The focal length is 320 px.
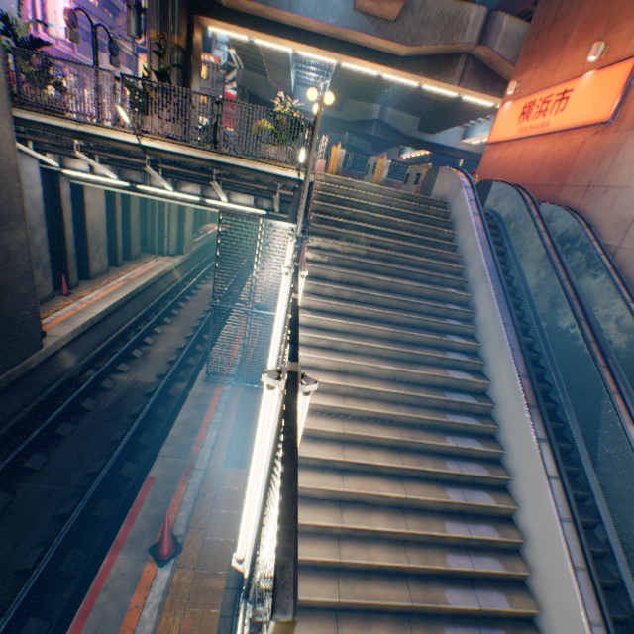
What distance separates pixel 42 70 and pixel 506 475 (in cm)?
1376

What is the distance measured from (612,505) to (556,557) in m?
2.18

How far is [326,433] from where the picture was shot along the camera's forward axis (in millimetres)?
5352

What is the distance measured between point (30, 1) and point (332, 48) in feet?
72.2

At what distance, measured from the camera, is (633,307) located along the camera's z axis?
308 inches

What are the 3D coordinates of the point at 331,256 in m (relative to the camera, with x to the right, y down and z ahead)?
(0.33, -1.41, 7.32)

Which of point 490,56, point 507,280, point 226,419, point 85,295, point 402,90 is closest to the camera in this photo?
point 226,419

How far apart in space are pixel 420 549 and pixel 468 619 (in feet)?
3.33

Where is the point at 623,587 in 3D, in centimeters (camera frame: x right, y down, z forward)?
(502, 444, 520)

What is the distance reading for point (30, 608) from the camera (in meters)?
5.16

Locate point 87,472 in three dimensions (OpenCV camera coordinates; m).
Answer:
(-5.35, 3.62, 7.40)

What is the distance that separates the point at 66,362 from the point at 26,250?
3.82 m

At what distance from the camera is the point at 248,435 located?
7.82m

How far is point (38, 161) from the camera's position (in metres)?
10.3

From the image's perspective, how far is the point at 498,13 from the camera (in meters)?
15.6

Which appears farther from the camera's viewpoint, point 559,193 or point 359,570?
point 559,193

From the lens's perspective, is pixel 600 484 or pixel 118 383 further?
pixel 118 383

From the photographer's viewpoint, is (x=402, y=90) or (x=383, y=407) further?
(x=402, y=90)

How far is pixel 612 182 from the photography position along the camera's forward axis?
911 centimetres

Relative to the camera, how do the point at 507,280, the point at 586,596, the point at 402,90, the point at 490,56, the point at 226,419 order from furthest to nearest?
the point at 402,90, the point at 490,56, the point at 507,280, the point at 226,419, the point at 586,596

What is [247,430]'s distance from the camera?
26.1ft

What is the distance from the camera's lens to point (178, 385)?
10844mm

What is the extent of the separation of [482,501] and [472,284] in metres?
4.55
